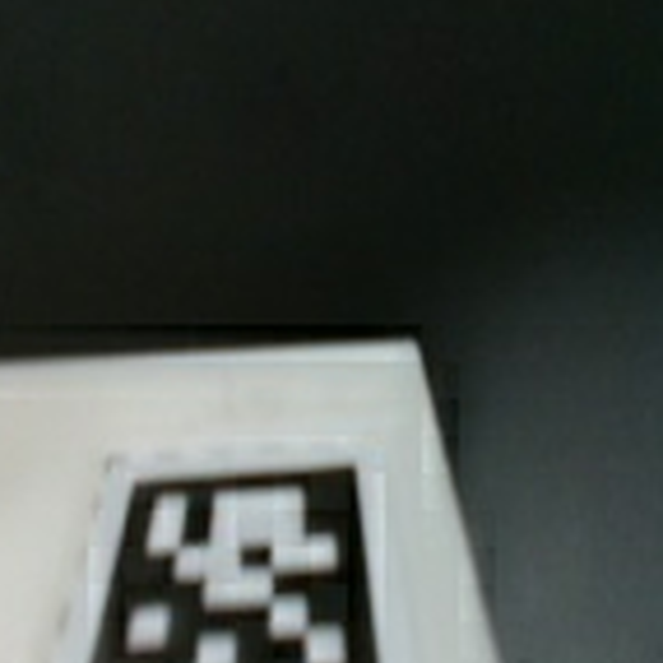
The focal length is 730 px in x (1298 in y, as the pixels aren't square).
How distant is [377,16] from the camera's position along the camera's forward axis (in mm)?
90

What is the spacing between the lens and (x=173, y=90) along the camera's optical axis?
8.9 cm

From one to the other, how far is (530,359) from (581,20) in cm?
2.5

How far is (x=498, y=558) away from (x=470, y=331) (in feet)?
0.063

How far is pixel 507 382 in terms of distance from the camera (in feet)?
0.322

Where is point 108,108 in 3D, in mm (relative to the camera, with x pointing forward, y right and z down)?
(89, -27, -15)

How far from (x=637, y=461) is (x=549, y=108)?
3.1cm

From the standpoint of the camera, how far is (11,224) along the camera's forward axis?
90mm

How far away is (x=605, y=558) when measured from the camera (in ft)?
0.338

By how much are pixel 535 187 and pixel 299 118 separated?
1.21 inches

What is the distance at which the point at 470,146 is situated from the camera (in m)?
0.093

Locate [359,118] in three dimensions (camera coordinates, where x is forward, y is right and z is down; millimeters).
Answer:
(92, 3, -15)

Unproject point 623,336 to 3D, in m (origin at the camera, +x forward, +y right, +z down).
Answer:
(0.099, 0.039, 0.000)

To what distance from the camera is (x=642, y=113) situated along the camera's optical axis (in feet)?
0.310

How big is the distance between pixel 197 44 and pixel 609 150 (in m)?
0.052

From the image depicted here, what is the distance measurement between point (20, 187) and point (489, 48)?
58 millimetres

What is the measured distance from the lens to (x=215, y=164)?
0.091 meters

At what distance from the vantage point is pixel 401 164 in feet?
0.305
